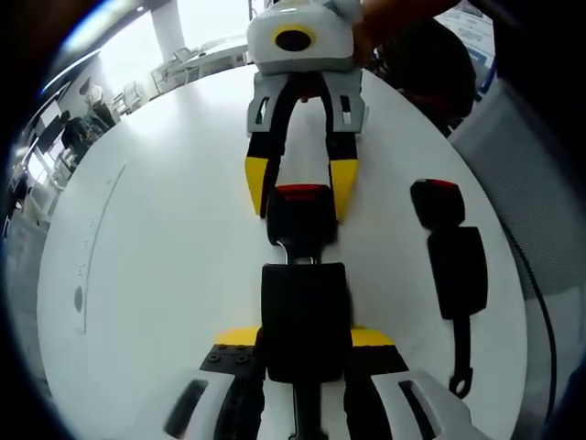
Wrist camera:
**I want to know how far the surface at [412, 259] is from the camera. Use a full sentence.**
The surface at [412, 259] has a depth from the camera of 5.7in.

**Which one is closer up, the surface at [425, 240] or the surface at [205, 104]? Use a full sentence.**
Of the two, the surface at [425, 240] and the surface at [205, 104], the one nearest the camera is the surface at [425, 240].

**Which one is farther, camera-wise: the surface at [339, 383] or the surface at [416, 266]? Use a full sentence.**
Between the surface at [416, 266] and the surface at [339, 383], the one that lies farther from the camera is the surface at [416, 266].

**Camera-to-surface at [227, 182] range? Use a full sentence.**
The range from the camera to the surface at [227, 182] is 7.3in.

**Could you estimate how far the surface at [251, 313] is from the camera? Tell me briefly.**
Measured from the camera, the surface at [251, 313] is 5.1in away.

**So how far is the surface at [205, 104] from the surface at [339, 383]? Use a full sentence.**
In the real scene, the surface at [205, 104] and the surface at [339, 383] are separated by 18.3in, point to point.

